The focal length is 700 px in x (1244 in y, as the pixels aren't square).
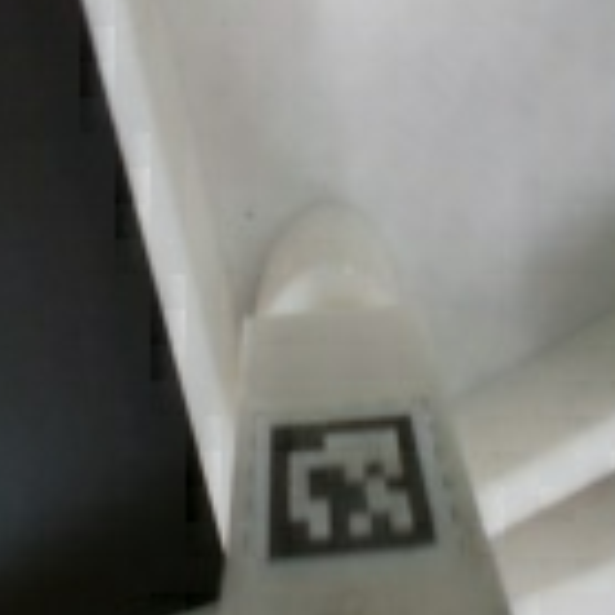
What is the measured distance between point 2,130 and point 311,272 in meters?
0.07

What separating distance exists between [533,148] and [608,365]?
0.03m

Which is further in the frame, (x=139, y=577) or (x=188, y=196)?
(x=139, y=577)

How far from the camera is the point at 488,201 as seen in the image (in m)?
0.15

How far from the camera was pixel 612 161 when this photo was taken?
5.96 inches

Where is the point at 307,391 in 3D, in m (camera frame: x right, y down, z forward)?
(0.000, 0.007, 0.103)

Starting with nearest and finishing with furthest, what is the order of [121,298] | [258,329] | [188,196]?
[258,329] < [188,196] < [121,298]

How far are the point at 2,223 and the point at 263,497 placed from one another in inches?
3.68

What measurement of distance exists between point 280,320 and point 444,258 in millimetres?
58

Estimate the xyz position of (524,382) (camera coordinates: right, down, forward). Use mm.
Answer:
(49, 10, 157)

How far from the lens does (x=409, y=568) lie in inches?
3.07

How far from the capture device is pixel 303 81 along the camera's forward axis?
14.8 cm

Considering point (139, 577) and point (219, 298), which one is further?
point (139, 577)

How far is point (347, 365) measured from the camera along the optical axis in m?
0.11

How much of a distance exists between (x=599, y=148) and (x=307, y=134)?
63 mm

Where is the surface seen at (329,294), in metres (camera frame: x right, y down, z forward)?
(0.004, -0.001, 0.130)

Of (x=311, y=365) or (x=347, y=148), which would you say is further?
(x=347, y=148)

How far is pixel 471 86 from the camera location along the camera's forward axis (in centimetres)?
14.9

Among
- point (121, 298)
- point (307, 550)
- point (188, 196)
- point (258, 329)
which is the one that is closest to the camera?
point (307, 550)

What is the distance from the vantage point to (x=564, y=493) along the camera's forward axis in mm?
138

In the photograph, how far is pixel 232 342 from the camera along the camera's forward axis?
147 mm

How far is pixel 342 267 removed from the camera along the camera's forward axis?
0.434 feet

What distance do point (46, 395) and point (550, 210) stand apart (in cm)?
11.6
